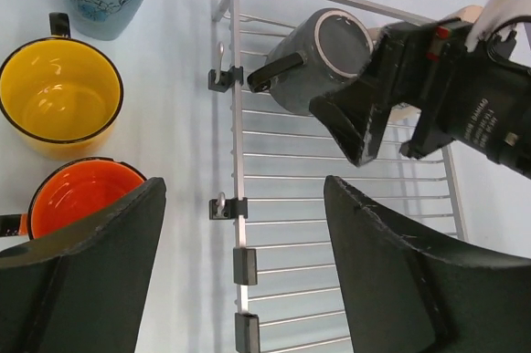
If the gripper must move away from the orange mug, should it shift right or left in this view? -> right
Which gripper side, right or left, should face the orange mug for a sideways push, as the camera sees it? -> left
